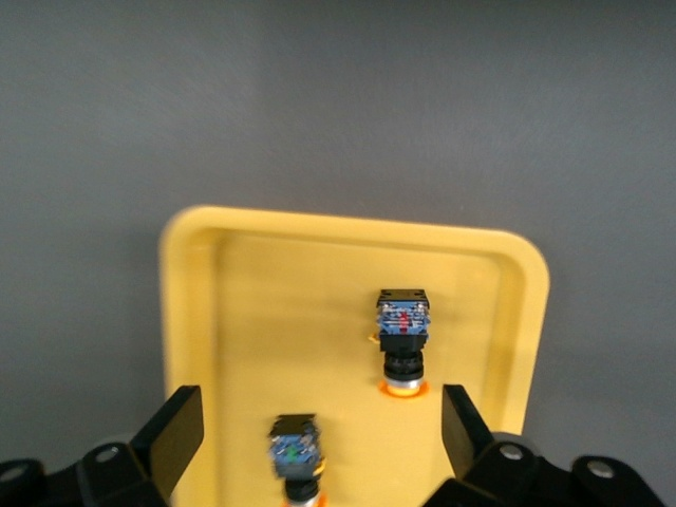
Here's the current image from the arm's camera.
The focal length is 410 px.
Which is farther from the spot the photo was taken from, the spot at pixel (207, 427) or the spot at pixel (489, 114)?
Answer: The farther one is the spot at pixel (207, 427).
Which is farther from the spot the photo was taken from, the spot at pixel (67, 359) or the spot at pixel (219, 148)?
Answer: The farther one is the spot at pixel (67, 359).
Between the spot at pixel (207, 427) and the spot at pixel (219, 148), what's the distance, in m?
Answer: My estimate is 0.231 m.
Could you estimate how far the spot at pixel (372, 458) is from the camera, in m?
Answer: Somewhere near 0.345 m.
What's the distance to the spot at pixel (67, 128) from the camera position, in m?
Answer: Its depth is about 0.314 m.
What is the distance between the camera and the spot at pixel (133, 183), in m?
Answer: 0.317 m from the camera.
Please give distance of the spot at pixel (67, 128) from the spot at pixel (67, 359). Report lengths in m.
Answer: Looks like 0.201 m.
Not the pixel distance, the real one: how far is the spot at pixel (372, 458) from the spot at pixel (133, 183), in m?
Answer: ~0.298 m
